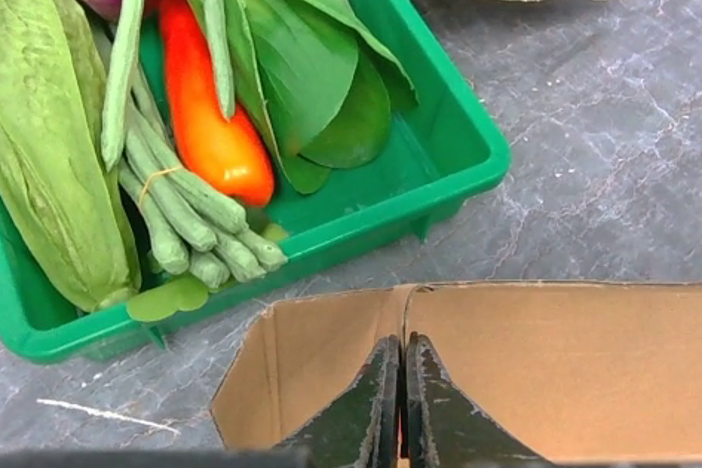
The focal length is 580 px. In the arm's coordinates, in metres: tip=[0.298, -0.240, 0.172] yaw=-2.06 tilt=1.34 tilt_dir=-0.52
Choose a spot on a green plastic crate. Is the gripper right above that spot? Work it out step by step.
Green plastic crate: pixel (447, 153)
Spot straight below the gripper: (365, 461)
Error right in the picture: about 0.041 m
Error up in the picture: about 0.170 m
Picture right, in the arm's axes = (cos(yaw), sin(yaw)) = (cos(-2.06), sin(-2.06)) = (-0.470, -0.883)
Picture up, in the arm's axes = (-sin(yaw), cos(yaw)) = (0.883, -0.470)
Move = error right * picture right + error up * picture up = 0.041 * (-0.470, -0.883) + 0.170 * (0.883, -0.470) = (0.131, -0.116) m
Target = tip + move = (0.298, -0.240) + (0.131, -0.116) = (0.429, -0.356) m
Distance to move = sqrt(0.131^2 + (-0.116)^2) = 0.175 m
Lined up (within 0.02 m)? 0.175 >= 0.02, so no
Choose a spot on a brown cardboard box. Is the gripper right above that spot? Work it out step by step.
Brown cardboard box: pixel (595, 372)
Spot straight below the gripper: (365, 461)
Error right in the picture: about 0.070 m
Error up in the picture: about 0.010 m
Picture right, in the arm's axes = (cos(yaw), sin(yaw)) = (cos(-2.06), sin(-2.06)) = (-0.470, -0.883)
Picture up, in the arm's axes = (-sin(yaw), cos(yaw)) = (0.883, -0.470)
Move = error right * picture right + error up * picture up = 0.070 * (-0.470, -0.883) + 0.010 * (0.883, -0.470) = (-0.024, -0.067) m
Target = tip + move = (0.298, -0.240) + (-0.024, -0.067) = (0.274, -0.307) m
Distance to move = sqrt((-0.024)^2 + (-0.067)^2) = 0.071 m
Lined up (within 0.02 m)? 0.071 >= 0.02, so no
